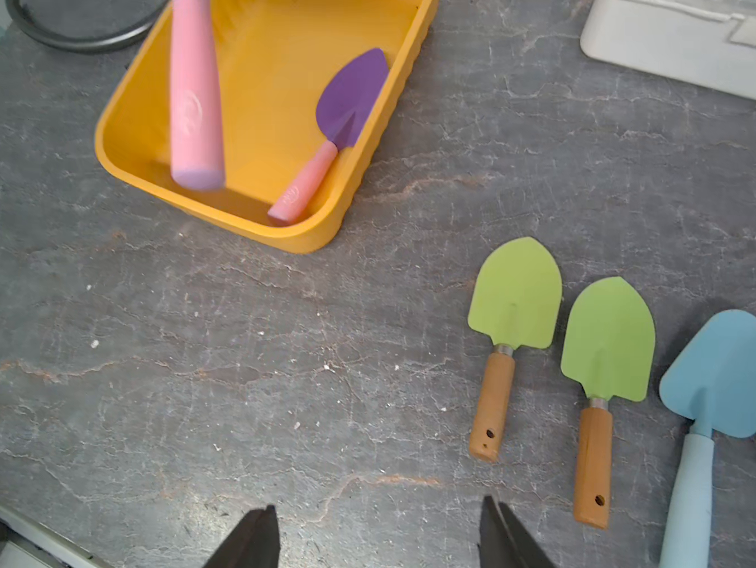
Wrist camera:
<question>With a barrier placed midway between the pink handle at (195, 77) and the purple shovel, which side of it in the image, right or left, would the arm reach to grab the pink handle?</question>
<answer>left</answer>
<question>Which word wrongly describes where the pink handle is relative to the purple shovel, right or left?</question>
<answer>right</answer>
